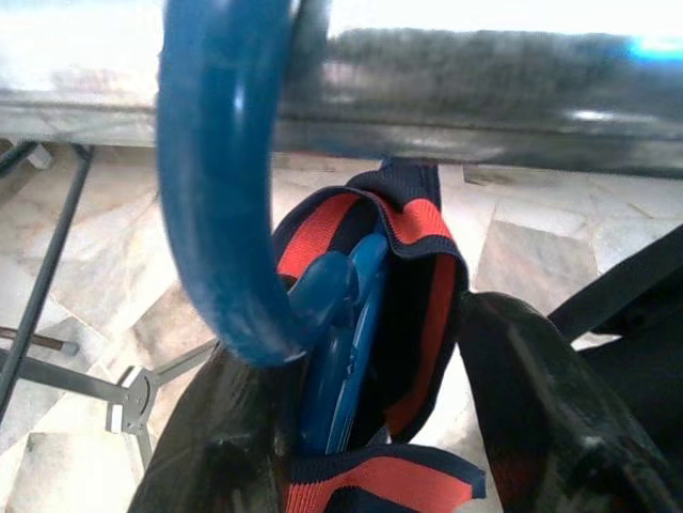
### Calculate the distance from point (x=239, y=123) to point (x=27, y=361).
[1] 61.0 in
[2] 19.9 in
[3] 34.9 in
[2] 19.9 in

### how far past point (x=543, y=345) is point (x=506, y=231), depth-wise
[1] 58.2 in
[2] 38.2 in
[2] 38.2 in

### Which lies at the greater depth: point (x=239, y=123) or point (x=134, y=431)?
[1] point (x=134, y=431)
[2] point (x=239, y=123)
[1] point (x=134, y=431)

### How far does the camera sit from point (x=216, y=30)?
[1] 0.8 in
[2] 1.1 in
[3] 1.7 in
[3] 1.7 in

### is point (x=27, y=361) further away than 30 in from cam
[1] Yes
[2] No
[2] No

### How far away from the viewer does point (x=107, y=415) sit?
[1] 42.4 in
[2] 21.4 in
[2] 21.4 in

